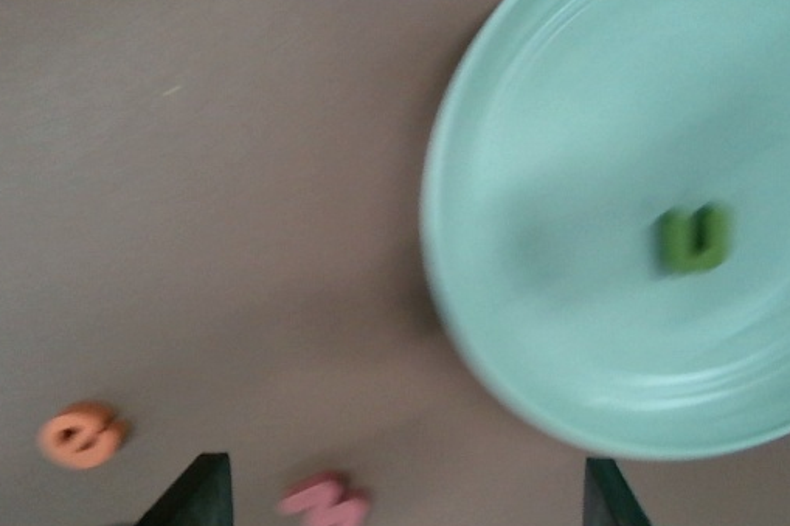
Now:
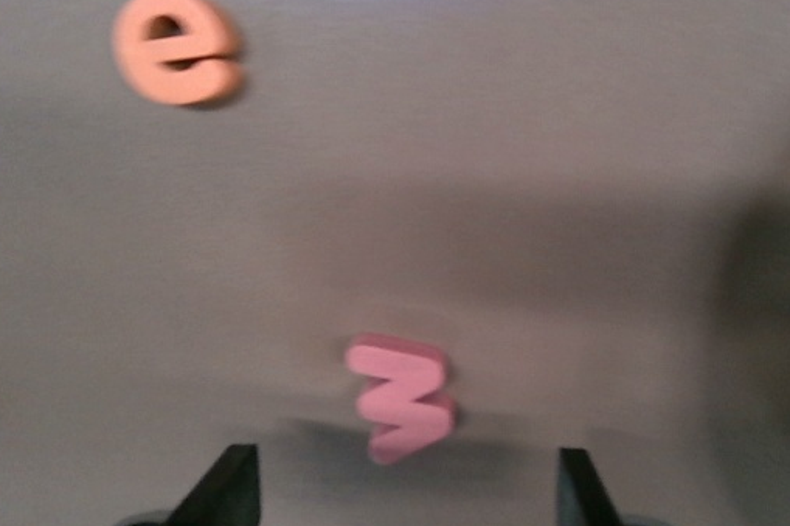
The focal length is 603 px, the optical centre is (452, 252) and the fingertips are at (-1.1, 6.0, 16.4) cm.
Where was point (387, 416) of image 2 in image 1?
[323, 523]
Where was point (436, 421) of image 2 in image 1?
[353, 508]
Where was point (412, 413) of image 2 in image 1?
[337, 513]
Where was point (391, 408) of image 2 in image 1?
[323, 518]
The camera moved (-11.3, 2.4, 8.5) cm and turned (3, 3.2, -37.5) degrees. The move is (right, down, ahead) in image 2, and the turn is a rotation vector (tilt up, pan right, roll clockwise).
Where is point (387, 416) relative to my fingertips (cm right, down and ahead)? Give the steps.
Same point in image 1: (323, 523)
Lens distortion: small
Without the rotation = (323, 523) rotated by (-3, -3.2, 37.5) degrees = (131, 413)
Shift in x = 131 − 387 = -256 px
Pixels from centre = 131 − 452 = -321 px
Depth = (focal length × move right − pixels from centre × move ahead) / shift = (603 × (-11.3) − (-321) × 8.5) / (-256) = (-6813.9 − (-2728.5)) / (-256) = -4085.4 / (-256) = 16.0 cm
Right of the camera = (x − centre x) × depth / focal length = (387 − 452) × 16.0 / 603 = -1.7 cm
Down from the camera = (y − centre y) × depth / focal length = (416 − 252) × 16.0 / 603 = 4.4 cm
From the fingertips = (right, down, depth) − fingertips = (-1.7, 4.4, 16.0) − (-1.1, 6.0, 16.4) = (-0.6, -1.6, -0.4) cm
Would the fingertips close on that exact spot? maybe
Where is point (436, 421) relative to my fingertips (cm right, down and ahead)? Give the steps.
Same point in image 1: (353, 508)
Lens distortion: small
Without the rotation = (353, 508) rotated by (-3, -3.2, 37.5) degrees = (167, 419)
Shift in x = 167 − 436 = -269 px
Pixels from centre = 167 − 452 = -285 px
Depth = (focal length × move right − pixels from centre × move ahead) / shift = (603 × (-11.3) − (-285) × 8.5) / (-269) = (-6813.9 − (-2422.5)) / (-269) = -4391.4 / (-269) = 16.3 cm
Right of the camera = (x − centre x) × depth / focal length = (436 − 452) × 16.3 / 603 = -0.4 cm
Down from the camera = (y − centre y) × depth / focal length = (421 − 252) × 16.3 / 603 = 4.6 cm
From the fingertips = (right, down, depth) − fingertips = (-0.4, 4.6, 16.3) − (-1.1, 6.0, 16.4) = (0.7, -1.4, -0.1) cm
Would the fingertips close on that exact spot? maybe
